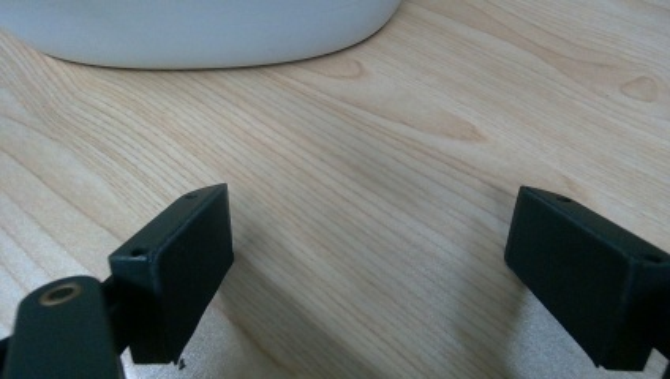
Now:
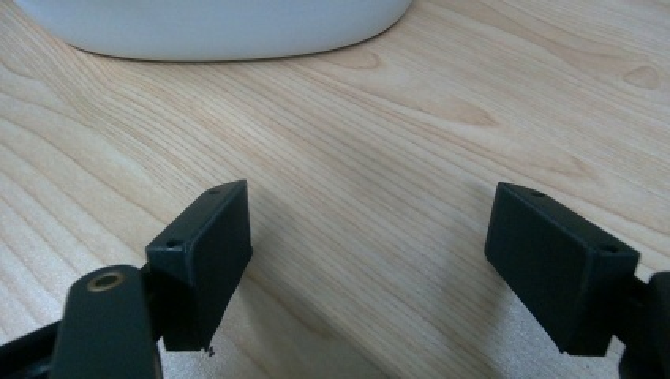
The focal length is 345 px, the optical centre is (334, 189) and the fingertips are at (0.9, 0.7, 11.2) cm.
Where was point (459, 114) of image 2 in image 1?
[444, 128]
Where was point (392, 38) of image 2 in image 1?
[377, 45]
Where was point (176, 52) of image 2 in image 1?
[147, 61]
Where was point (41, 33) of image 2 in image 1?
[10, 38]
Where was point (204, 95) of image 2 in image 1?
[177, 106]
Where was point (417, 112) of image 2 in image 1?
[400, 126]
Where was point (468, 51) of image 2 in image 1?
[457, 59]
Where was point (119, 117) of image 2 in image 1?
[87, 129]
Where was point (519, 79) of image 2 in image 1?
[509, 90]
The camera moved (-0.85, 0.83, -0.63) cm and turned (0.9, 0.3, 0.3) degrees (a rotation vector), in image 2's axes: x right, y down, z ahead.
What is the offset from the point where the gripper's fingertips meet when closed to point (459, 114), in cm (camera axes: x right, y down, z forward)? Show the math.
In image 1: (444, 128)
Lens distortion: small
With the camera's turn undone = (444, 128) rotated by (-0.9, -0.3, -0.3) degrees = (441, 133)
Disparity in y = 133 - 114 = 19 px
Pixels from centre = 133 - 189 = -56 px
Depth = (focal length × move down - pixels from centre × move ahead) / disparity = (345 × 0.83 - (-56) × (-0.63)) / 19 = (286.35 - 35.28) / 19 = 251.07 / 19 = 13.2 cm
Right of the camera = (x - centre x) × depth / focal length = (459 - 334) × 13.2 / 345 = 4.8 cm
Down from the camera = (y - centre y) × depth / focal length = (114 - 189) × 13.2 / 345 = -2.9 cm
From the fingertips = (right, down, depth) - fingertips = (4.8, -2.9, 13.2) - (0.9, 0.7, 11.2) = (3.9, -3.6, 2.0) cm
Between the fingers? no
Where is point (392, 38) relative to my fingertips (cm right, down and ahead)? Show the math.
In image 1: (377, 45)
Lens distortion: small
With the camera's turn undone = (377, 45) rotated by (-0.9, -0.3, -0.3) degrees = (374, 51)
Disparity in x = 374 - 392 = -18 px
Pixels from centre = 374 - 334 = 40 px
Depth = (focal length × move right - pixels from centre × move ahead) / disparity = (345 × (-0.85) - 40 × (-0.63)) / (-18) = (-293.25 - (-25.2)) / (-18) = -268.05 / (-18) = 14.9 cm
Right of the camera = (x - centre x) × depth / focal length = (392 - 334) × 14.9 / 345 = 2.5 cm
Down from the camera = (y - centre y) × depth / focal length = (38 - 189) × 14.9 / 345 = -6.5 cm
From the fingertips = (right, down, depth) - fingertips = (2.5, -6.5, 14.9) - (0.9, 0.7, 11.2) = (1.6, -7.2, 3.7) cm
Between the fingers? no
